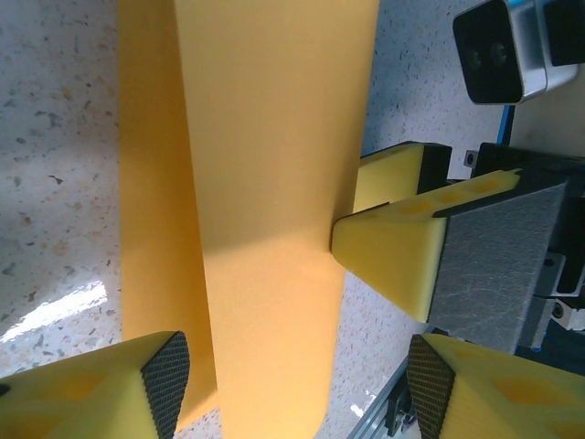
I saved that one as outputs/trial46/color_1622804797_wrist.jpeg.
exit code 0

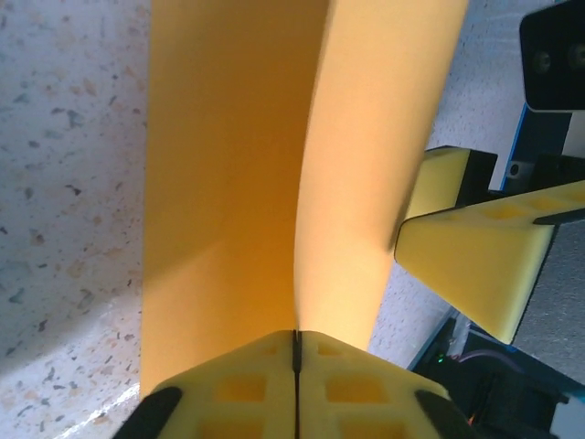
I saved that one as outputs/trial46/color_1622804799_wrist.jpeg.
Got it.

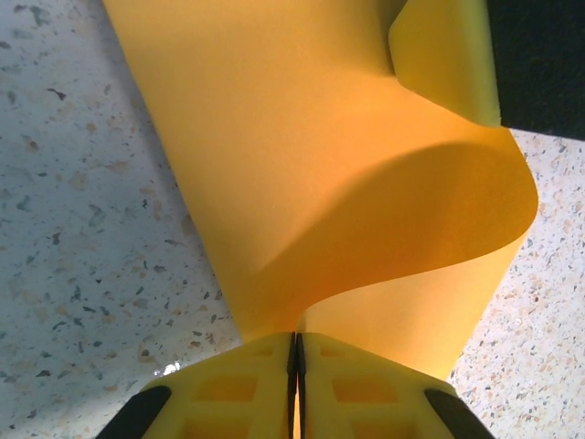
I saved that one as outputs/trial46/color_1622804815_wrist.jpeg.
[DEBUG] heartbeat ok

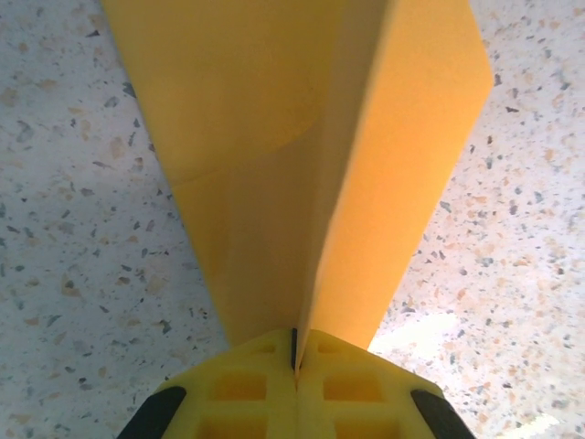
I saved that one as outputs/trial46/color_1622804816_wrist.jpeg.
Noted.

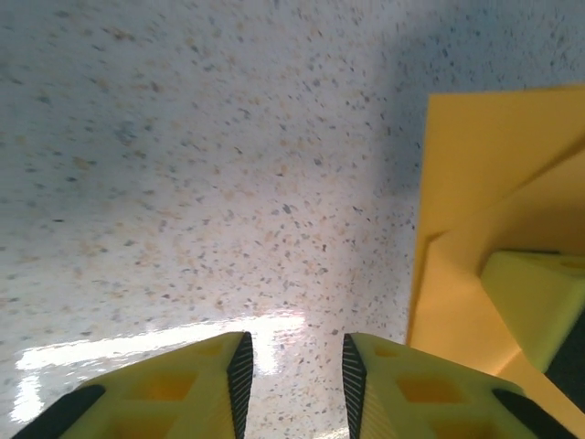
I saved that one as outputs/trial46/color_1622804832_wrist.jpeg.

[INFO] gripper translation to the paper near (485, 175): Right by 69 millimeters, then up by 28 millimeters, then forward by 57 millimeters.
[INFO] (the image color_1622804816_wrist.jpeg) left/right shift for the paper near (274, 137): Left by 7 millimeters.
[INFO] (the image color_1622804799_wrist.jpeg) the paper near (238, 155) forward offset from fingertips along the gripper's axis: 28 millimeters.
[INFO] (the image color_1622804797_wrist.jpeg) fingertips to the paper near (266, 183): 47 millimeters.
